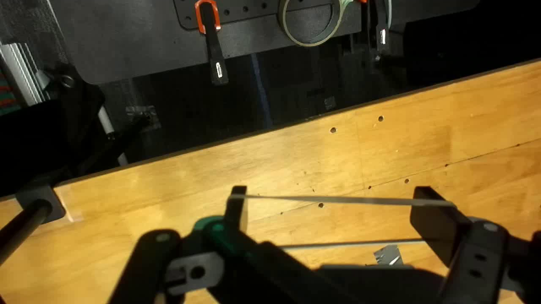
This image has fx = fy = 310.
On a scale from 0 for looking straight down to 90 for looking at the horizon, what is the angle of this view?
24 deg
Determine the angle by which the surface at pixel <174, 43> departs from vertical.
89 deg
